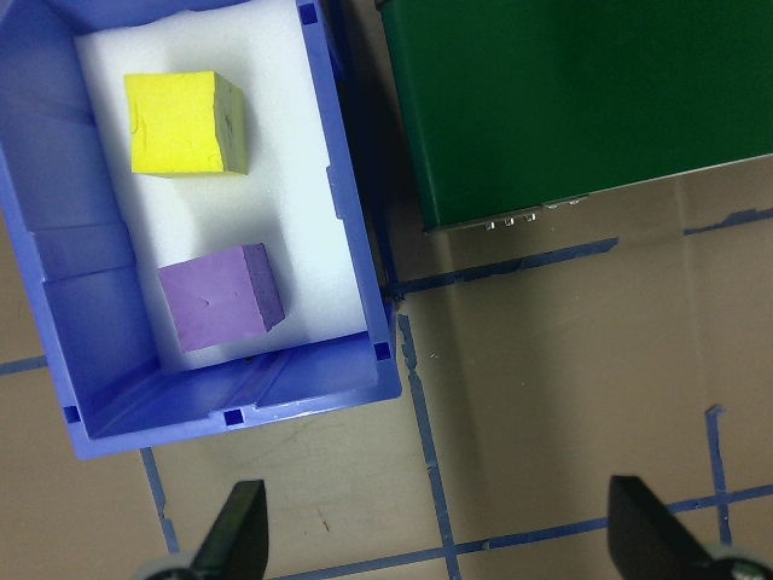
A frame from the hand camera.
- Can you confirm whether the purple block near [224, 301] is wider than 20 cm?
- no
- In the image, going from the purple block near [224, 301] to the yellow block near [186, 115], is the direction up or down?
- up
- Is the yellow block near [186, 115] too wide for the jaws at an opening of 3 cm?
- yes
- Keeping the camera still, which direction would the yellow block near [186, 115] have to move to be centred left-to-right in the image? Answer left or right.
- right
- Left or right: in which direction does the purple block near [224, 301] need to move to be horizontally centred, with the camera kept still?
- right
